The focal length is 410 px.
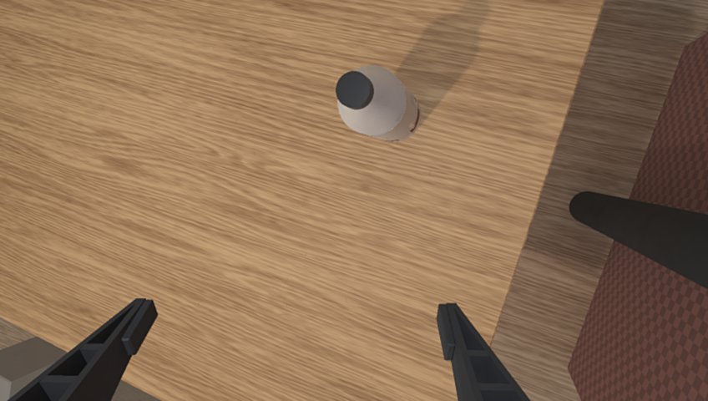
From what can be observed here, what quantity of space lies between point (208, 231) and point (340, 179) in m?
0.220

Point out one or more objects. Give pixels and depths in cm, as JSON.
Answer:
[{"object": "bottle", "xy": [377, 104], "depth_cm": 36.0}]

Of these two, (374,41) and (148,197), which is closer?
(374,41)

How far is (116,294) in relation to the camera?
26.04 inches

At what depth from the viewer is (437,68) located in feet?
1.599

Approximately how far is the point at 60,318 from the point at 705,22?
1.577 meters

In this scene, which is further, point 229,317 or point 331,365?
point 229,317

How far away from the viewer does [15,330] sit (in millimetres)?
1873

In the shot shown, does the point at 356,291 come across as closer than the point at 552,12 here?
No

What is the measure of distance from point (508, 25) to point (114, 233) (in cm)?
64.0

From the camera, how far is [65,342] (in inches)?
27.69

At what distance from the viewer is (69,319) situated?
69.7 cm

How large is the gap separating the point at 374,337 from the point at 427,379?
0.084 meters

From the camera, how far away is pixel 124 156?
2.088 feet

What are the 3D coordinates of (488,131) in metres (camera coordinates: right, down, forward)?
(0.156, -0.080, 0.475)

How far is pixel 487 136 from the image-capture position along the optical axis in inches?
18.75

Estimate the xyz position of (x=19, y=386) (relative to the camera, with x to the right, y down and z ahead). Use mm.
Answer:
(-1154, 641, 1408)

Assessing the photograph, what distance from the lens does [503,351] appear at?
123.7 centimetres
